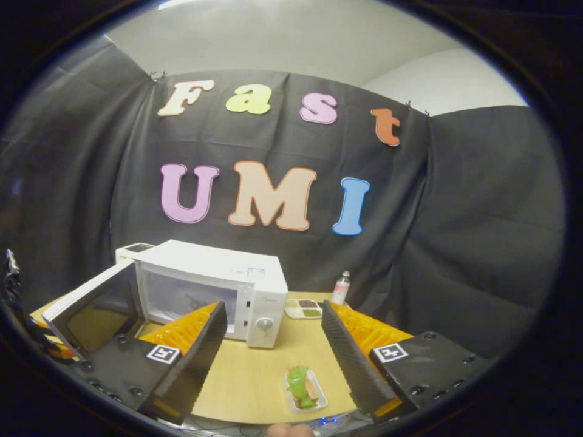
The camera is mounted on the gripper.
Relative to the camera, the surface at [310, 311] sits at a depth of 726 mm.
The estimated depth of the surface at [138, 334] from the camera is 326 mm.
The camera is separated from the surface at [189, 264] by 460 mm.
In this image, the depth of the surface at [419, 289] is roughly 812 mm.
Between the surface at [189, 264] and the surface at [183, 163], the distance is 597 mm.
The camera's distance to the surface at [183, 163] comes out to 785 mm.
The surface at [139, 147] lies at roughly 726 mm from the camera.
